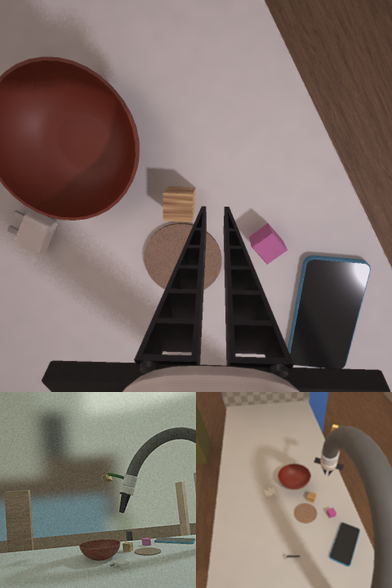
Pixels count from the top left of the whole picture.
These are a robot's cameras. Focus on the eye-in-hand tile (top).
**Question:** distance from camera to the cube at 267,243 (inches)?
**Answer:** The camera is 11 inches from the cube at 267,243.

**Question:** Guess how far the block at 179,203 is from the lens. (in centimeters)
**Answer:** Maybe 27 centimeters.

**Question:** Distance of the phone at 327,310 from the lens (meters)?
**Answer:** It's about 0.31 meters away.

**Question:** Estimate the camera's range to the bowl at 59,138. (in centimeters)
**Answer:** It's roughly 29 centimeters from the lens.

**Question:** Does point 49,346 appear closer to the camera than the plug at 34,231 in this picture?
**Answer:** No.

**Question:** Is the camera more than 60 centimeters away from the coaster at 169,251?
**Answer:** No.

